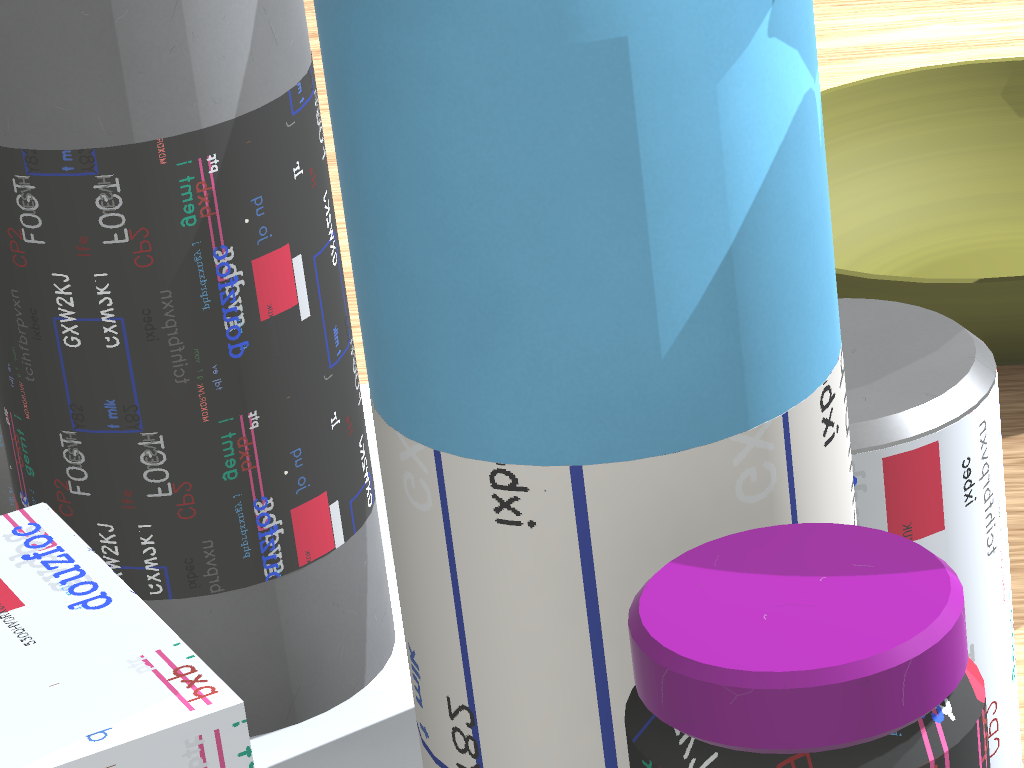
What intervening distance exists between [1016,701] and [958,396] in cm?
8.3

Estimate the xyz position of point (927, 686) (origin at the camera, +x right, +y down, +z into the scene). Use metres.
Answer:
(0.066, 0.048, 0.571)

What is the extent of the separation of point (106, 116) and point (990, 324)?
0.28 m

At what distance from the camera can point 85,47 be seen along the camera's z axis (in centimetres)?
79.3

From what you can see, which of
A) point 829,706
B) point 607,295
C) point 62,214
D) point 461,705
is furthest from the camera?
point 62,214

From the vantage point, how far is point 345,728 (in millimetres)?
865

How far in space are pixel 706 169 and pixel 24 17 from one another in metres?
0.24

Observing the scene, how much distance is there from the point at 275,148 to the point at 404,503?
188 mm

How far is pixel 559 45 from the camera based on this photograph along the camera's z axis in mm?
593

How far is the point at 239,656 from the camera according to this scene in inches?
33.77

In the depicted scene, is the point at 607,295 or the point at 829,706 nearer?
the point at 829,706

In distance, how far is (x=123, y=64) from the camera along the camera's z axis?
795 mm

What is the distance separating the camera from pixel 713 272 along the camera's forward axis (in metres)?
0.62

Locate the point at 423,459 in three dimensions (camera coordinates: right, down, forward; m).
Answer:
(-0.016, 0.014, 0.642)

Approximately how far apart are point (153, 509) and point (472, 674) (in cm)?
20.2

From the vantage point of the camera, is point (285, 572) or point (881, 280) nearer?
point (285, 572)

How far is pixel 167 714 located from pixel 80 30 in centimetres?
35.8

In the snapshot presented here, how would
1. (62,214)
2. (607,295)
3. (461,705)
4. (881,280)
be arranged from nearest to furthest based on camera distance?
(607,295)
(461,705)
(62,214)
(881,280)

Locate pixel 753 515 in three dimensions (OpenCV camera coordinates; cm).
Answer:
(4.3, 2.3, 63.7)

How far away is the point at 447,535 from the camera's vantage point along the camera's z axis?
0.65 meters

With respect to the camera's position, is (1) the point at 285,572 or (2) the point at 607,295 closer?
(2) the point at 607,295

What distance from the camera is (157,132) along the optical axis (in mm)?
803

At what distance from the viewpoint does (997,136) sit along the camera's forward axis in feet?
3.63
